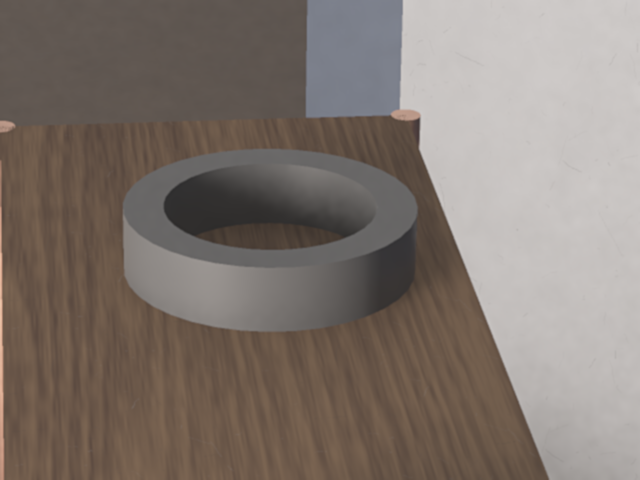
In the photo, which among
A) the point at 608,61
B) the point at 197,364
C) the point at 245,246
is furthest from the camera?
the point at 608,61

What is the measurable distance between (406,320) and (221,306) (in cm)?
6.4

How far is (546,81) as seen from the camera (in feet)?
6.646

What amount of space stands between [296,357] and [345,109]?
3135 mm

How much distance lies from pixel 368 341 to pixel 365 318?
0.018 m

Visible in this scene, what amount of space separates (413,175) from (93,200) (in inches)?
4.94

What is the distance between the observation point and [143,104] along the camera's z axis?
13.597ft

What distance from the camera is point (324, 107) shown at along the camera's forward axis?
402.2 centimetres

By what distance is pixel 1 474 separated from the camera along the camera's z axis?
1107 mm

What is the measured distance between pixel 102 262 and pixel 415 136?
18.5 centimetres

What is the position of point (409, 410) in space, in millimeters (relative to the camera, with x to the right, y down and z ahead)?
(29, 55, 830)

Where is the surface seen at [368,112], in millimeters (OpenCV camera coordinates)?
(74, -195, 3951)

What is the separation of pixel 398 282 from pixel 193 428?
117 millimetres

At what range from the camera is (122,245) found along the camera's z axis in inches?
37.08

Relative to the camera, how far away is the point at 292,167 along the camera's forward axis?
0.952 m

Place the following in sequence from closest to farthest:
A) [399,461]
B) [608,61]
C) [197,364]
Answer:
[399,461] < [197,364] < [608,61]

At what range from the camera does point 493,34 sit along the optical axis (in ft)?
6.738

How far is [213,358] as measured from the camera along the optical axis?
33.90 inches

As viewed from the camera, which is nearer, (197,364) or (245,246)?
(197,364)

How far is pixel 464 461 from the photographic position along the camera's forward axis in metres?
0.800

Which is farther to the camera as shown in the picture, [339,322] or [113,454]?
[339,322]

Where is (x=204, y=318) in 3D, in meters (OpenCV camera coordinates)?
(-0.039, 0.027, 0.883)
